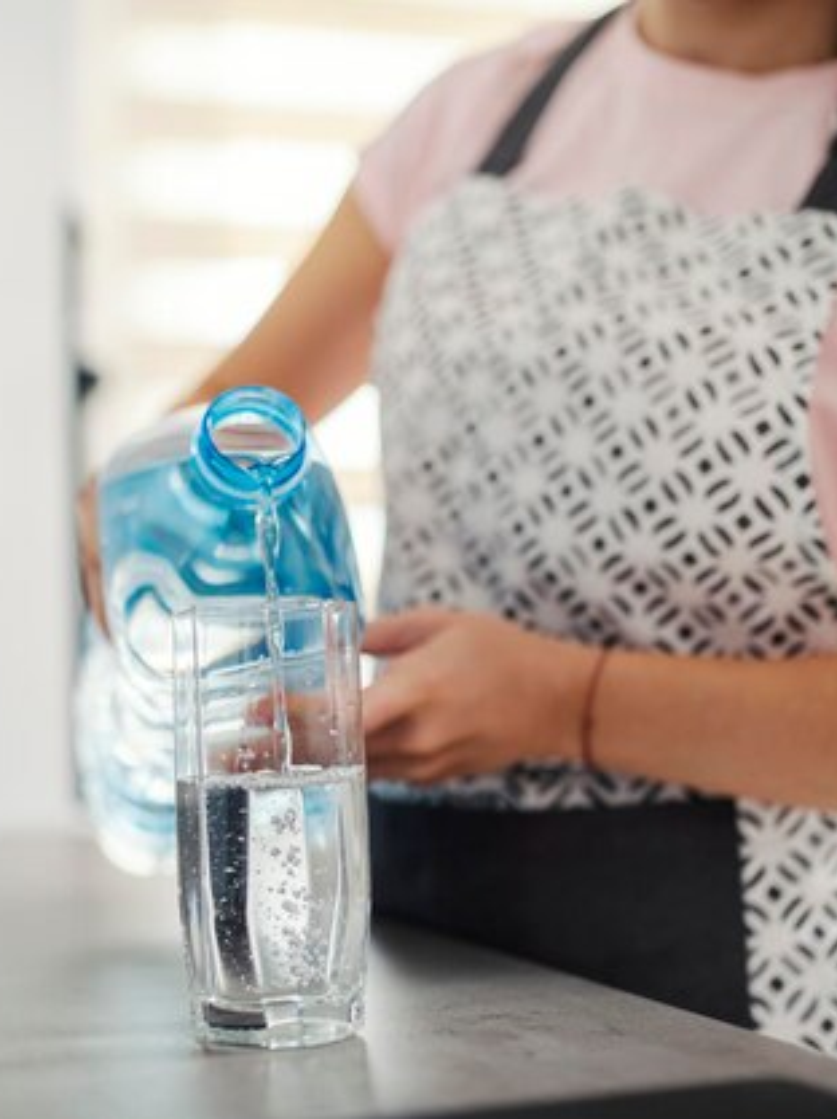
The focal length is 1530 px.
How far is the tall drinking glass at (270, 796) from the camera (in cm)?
61.6
